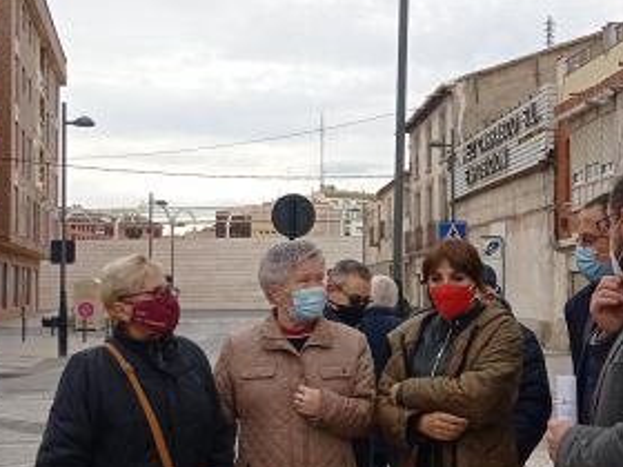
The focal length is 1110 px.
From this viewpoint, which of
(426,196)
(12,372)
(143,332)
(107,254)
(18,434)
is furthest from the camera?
(107,254)

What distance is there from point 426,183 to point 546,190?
2155 cm

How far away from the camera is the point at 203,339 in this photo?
3418cm

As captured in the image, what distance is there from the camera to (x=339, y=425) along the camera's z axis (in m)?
3.71

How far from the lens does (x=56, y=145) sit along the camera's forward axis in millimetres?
65070

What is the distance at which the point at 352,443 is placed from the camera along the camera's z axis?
403cm

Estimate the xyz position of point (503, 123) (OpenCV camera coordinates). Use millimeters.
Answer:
(6511, -3720, 37173)

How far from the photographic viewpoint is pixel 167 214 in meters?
68.7

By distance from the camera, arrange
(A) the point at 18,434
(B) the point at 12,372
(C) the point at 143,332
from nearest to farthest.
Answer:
1. (C) the point at 143,332
2. (A) the point at 18,434
3. (B) the point at 12,372

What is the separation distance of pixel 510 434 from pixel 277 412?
2.64 ft

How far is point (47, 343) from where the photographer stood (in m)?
34.0

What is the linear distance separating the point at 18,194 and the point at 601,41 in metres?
26.2

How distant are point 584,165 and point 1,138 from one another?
25207 millimetres

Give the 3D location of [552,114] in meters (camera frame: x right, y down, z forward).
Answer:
(7.01, -3.45, 31.82)

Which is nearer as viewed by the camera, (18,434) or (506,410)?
(506,410)

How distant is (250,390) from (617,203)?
1567mm

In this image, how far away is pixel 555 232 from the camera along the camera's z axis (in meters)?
31.4

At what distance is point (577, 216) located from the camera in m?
4.67

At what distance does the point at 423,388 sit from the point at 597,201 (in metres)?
1.33

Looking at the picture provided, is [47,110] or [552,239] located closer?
[552,239]

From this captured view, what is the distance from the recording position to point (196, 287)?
73623 millimetres

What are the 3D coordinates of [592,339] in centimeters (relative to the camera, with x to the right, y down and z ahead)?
(93, 35, 362)
